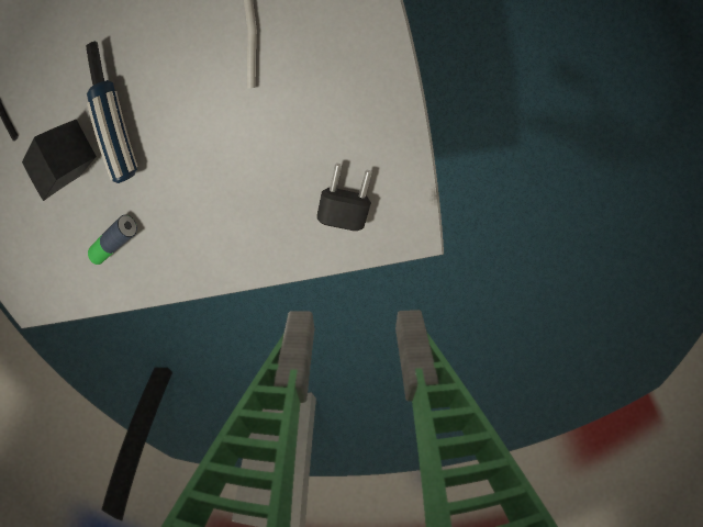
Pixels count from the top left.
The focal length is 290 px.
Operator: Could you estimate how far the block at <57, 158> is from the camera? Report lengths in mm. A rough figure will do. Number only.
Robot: 128
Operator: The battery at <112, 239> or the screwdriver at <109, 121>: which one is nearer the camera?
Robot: screwdriver
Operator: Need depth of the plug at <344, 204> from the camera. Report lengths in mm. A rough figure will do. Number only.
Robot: 180
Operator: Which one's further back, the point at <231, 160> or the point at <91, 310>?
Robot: point at <91, 310>
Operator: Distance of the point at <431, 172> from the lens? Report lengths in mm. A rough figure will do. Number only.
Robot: 182
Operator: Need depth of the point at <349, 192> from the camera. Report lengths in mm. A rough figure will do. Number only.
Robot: 187
